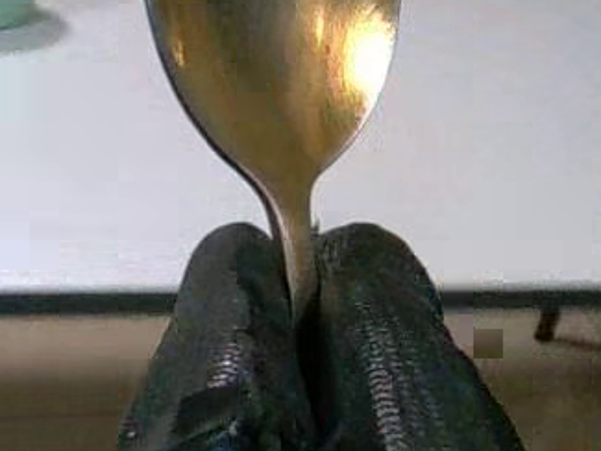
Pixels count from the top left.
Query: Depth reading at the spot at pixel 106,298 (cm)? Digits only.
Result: 28.6
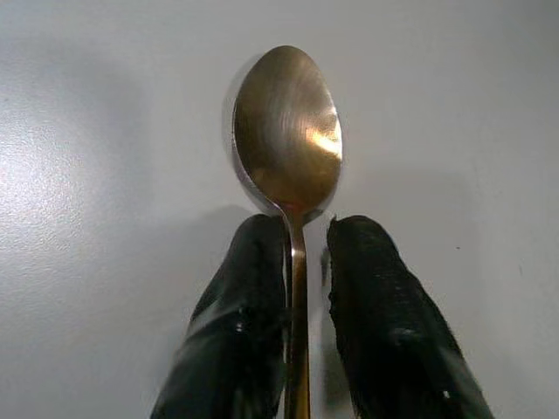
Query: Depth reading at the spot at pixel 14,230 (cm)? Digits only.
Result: 8.6
